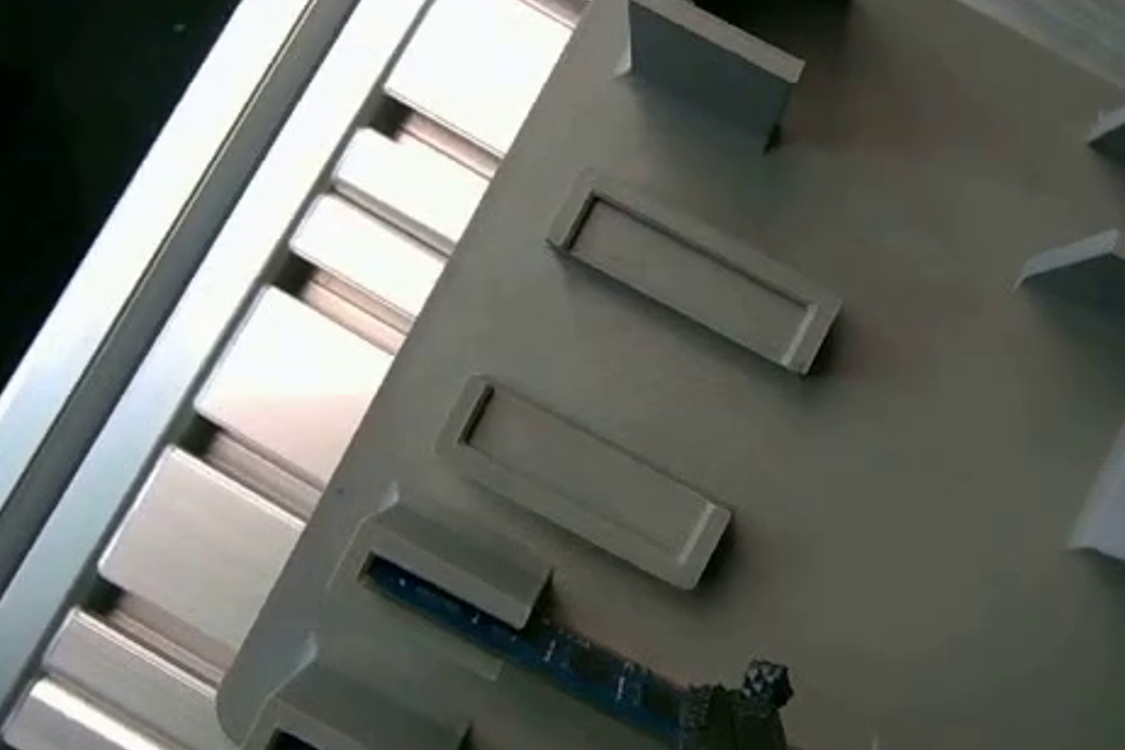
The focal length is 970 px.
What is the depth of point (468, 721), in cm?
19.6
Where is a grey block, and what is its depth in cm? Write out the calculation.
Location: (612, 230)
Edge pixels: (566, 203), (823, 337)
Size in pixels = √((823 - 566)² + (337 - 203)²) = 290 px
Actual size ≈ 5.7 cm
Depth = focal length × actual size / size in pixels = 970 × 5.7 / 290 = 19.1 cm
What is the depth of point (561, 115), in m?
0.203
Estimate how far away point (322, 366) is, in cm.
20.5
